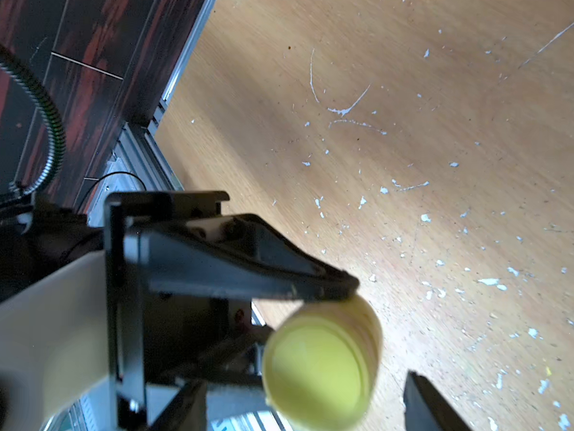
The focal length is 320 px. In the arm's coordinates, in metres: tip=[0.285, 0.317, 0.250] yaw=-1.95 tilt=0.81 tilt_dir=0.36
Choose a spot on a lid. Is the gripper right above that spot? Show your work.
Lid: pixel (317, 368)
Going straight down, the gripper lands at: (298, 395)
Offset right in the image ≈ 0.007 m
Offset up in the image ≈ 0.008 m
Image right, in the arm's axes = (cos(yaw), sin(yaw)) = (cos(-1.95), sin(-1.95)) = (-0.370, -0.929)
Image up, in the arm's axes = (-sin(yaw), cos(yaw)) = (0.929, -0.370)
Move = offset right × image right + offset up × image up = 0.007 × (-0.370, -0.929) + 0.008 × (0.929, -0.370) = (0.005, -0.009) m
Goal = tip + move = (0.285, 0.317) + (0.005, -0.009) = (0.290, 0.308) m
Distance to move = √(0.005² + (-0.009)²) = 0.010 m
Lined up (within 0.02 m)? 0.010 < 0.02, so yes
